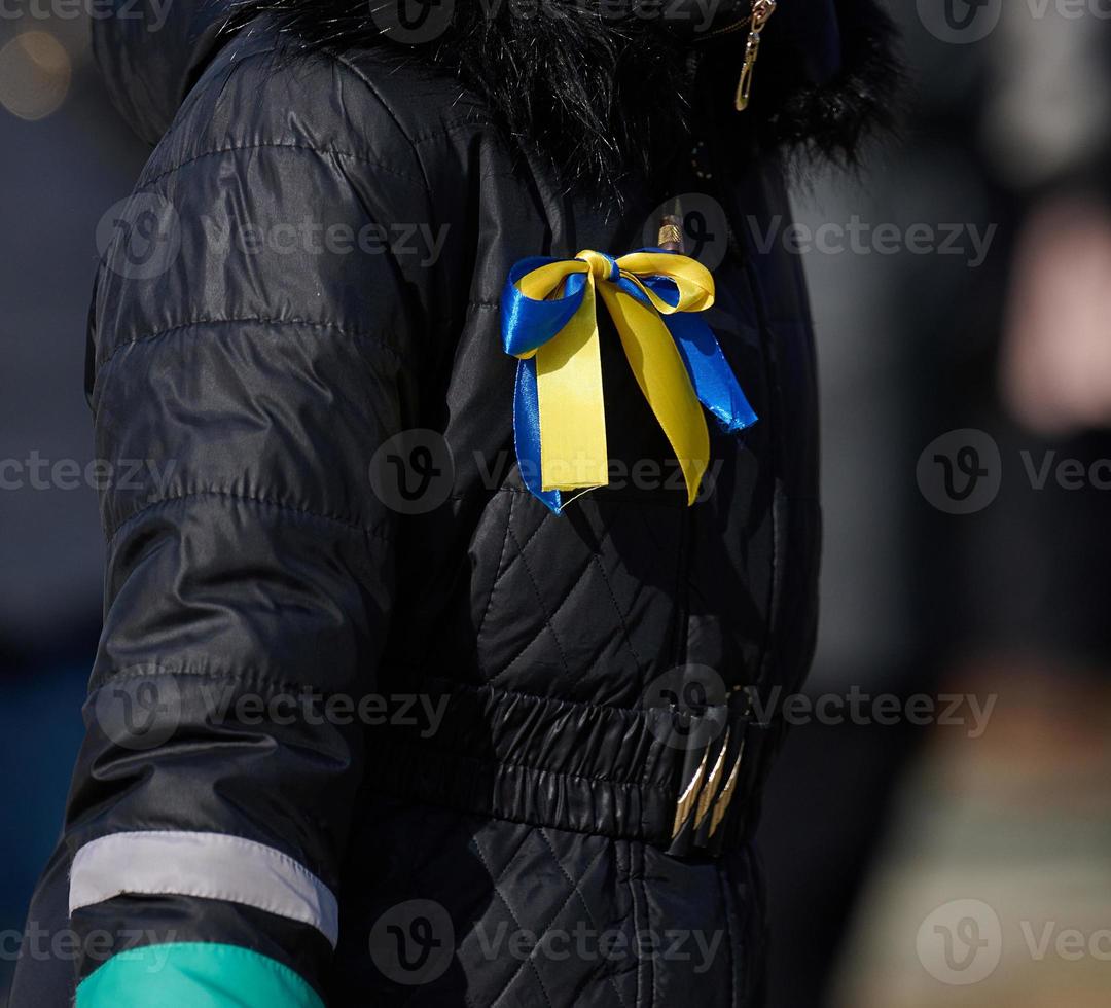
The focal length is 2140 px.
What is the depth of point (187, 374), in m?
0.938
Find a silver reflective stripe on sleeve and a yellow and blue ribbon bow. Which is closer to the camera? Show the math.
Silver reflective stripe on sleeve: pixel (203, 874), depth ≈ 87.9 cm
Yellow and blue ribbon bow: pixel (577, 364), depth ≈ 99.6 cm
Compare the depths: 87.9 < 99.6
Answer: silver reflective stripe on sleeve
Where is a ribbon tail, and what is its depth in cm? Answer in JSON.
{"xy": [662, 381], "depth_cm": 101.0}
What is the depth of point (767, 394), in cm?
112.0
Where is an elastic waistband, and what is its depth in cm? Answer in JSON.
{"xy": [580, 767], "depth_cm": 102.9}
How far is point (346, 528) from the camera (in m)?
0.937
